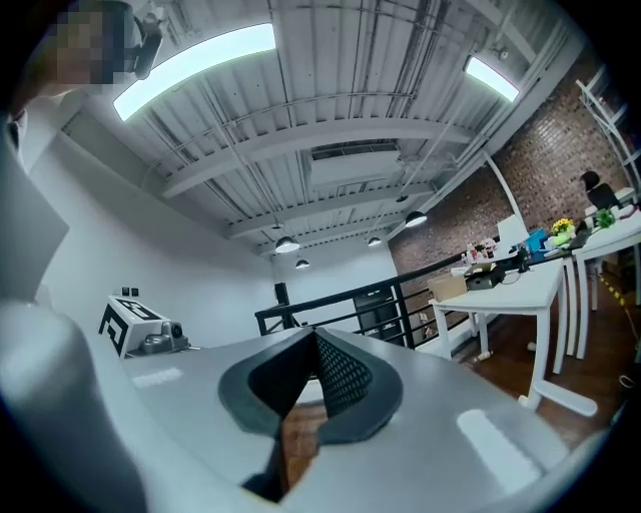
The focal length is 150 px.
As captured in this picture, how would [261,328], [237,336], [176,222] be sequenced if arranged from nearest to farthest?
[261,328], [176,222], [237,336]

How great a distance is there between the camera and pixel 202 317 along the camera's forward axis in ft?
6.706

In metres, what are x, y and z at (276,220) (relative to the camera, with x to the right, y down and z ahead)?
(-0.816, -0.669, 3.045)

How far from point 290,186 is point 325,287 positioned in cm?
421.4

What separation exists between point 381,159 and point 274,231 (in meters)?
3.542

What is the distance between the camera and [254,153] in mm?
1535

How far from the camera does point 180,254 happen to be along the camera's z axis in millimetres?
1869

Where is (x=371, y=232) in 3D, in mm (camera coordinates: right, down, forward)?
(2431, -903, 6483)

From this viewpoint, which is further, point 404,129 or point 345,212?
point 345,212

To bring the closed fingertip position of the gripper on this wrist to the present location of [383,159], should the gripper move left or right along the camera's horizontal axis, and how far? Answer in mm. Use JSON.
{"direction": "right", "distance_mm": 1080}

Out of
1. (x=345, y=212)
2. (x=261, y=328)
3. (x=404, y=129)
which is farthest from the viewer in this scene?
(x=345, y=212)

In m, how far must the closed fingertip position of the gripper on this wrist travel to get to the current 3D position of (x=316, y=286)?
6.012

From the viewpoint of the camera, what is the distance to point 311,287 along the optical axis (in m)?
5.977

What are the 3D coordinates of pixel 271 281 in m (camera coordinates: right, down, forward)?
(-1.828, 1.145, 6.039)

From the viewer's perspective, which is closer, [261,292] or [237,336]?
[237,336]

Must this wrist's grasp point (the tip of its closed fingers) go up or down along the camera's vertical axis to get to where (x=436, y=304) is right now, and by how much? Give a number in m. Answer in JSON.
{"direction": "down", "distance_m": 0.309}

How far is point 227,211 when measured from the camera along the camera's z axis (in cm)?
296.8

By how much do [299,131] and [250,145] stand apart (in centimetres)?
62.5

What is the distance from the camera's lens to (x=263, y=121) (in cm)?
143.1

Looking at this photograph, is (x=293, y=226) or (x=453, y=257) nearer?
(x=453, y=257)

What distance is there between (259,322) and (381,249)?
599.6 cm

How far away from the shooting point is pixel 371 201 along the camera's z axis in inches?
136.81

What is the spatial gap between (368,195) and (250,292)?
4046mm

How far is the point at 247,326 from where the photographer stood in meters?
3.412

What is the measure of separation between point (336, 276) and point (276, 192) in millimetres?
4159

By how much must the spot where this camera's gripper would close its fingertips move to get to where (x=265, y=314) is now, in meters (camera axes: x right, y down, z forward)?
(-0.495, 0.554, 1.304)

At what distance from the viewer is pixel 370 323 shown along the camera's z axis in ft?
21.189
